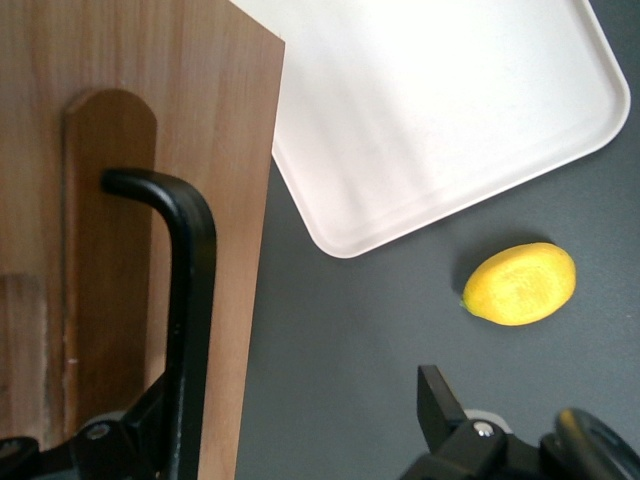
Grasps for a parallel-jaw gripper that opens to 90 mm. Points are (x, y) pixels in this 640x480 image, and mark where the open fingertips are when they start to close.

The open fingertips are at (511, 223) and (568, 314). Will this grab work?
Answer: Yes

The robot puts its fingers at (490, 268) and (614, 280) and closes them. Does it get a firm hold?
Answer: No

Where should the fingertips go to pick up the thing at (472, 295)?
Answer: [[488, 234], [547, 324]]

